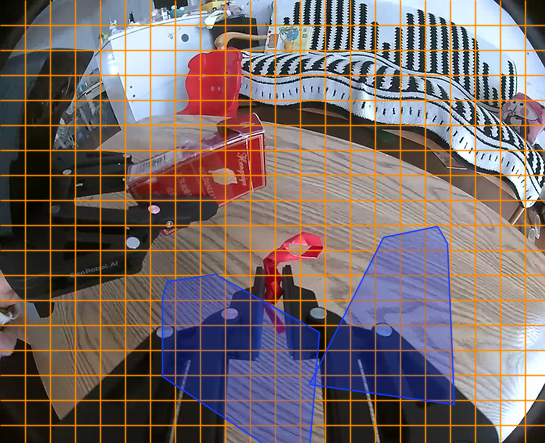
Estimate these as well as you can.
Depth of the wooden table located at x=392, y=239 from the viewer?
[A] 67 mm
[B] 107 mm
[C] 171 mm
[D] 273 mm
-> [C]
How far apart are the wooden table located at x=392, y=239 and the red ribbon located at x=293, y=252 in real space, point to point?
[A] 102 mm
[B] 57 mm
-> [A]
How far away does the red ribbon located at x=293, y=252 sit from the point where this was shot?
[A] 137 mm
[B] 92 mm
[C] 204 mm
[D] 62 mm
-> [A]
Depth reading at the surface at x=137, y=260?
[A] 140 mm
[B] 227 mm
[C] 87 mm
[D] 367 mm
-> [C]
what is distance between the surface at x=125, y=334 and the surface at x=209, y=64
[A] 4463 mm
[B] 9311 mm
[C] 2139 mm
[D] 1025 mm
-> [D]
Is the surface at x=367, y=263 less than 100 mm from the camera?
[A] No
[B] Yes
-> [A]
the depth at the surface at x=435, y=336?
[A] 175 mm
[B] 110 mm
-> [B]
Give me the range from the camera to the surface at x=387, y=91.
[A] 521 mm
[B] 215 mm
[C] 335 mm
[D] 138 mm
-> [A]
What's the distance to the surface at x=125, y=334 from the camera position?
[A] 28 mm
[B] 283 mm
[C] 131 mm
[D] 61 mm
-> [C]
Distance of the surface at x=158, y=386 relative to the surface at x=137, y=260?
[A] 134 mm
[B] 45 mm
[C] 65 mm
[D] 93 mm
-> [C]
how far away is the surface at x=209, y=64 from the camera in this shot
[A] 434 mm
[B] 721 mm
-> [B]
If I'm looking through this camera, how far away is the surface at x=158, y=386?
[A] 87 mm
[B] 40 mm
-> [B]
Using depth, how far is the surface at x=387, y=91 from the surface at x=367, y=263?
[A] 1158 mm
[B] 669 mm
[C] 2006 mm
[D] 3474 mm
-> [B]
